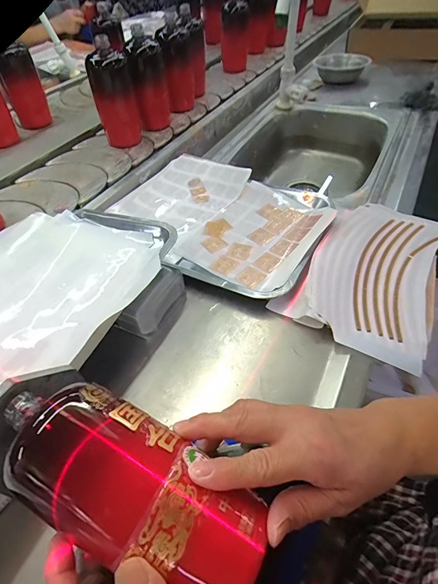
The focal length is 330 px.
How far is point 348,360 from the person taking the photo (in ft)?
1.221

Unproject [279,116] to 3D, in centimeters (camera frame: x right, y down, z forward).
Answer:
(16.3, -47.4, 90.0)

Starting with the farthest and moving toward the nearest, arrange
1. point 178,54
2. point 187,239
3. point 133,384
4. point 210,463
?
1. point 178,54
2. point 187,239
3. point 133,384
4. point 210,463

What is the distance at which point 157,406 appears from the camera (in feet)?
1.178

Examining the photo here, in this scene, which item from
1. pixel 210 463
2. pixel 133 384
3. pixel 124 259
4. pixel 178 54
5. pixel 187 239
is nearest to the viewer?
pixel 210 463

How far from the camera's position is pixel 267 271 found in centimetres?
48.2

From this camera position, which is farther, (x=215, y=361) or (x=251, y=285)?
(x=251, y=285)

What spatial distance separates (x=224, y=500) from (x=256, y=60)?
4.527 ft

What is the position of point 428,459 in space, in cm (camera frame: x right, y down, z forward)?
(14.9, 11.9, 23.7)

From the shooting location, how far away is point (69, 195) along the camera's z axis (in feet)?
2.015

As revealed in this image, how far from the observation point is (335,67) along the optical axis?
1077mm

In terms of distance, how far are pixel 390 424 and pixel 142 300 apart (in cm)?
27.7

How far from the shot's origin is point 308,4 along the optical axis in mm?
1535

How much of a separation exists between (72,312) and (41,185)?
1.220 feet

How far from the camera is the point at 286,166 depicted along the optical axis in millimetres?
932

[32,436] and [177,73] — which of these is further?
[177,73]

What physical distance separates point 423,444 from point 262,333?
0.205 m

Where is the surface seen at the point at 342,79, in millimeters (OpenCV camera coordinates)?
(392, -676, 1061)

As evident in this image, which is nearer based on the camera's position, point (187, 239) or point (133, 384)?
point (133, 384)

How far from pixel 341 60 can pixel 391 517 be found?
1.248m

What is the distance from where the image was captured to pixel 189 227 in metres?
0.570

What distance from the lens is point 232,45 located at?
105.4 cm

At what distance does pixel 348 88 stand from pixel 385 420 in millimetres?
1144
